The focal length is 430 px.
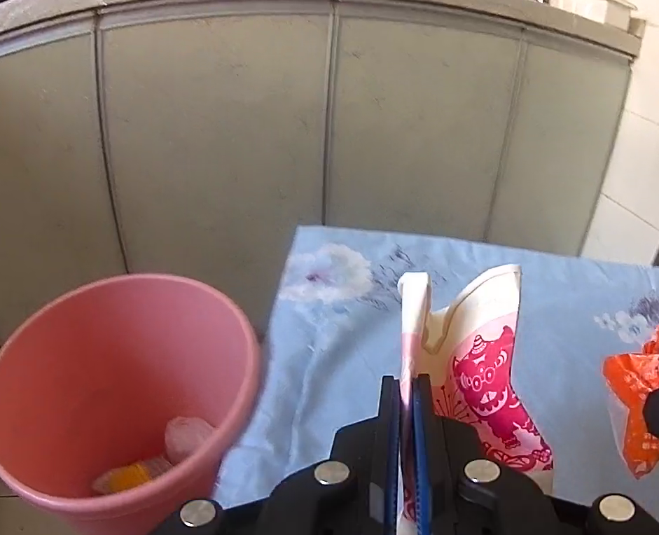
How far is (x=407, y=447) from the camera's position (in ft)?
0.334

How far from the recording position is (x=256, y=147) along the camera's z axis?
2.375ft

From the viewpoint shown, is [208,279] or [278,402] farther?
[208,279]

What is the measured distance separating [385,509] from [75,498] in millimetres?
363

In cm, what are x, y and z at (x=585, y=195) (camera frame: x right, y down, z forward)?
(67.6, -20.1, 100.1)

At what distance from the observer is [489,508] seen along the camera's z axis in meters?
0.066

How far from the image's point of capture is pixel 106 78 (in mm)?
583

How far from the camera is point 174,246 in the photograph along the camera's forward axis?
0.777 m

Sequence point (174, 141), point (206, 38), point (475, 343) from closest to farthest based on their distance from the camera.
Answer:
point (475, 343) → point (206, 38) → point (174, 141)

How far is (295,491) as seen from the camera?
7.2 centimetres

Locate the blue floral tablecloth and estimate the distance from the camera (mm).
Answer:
(340, 310), 322 mm

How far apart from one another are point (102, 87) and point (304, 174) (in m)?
0.399

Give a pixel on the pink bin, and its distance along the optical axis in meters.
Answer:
(123, 401), 0.391 meters

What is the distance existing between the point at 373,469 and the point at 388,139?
0.761 meters

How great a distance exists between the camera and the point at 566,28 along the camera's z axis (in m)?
0.711

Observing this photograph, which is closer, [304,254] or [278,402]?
[278,402]

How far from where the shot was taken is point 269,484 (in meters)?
0.206

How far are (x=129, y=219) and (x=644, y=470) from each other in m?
0.790

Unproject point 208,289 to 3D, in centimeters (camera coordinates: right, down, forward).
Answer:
(-9.8, 1.7, 33.8)
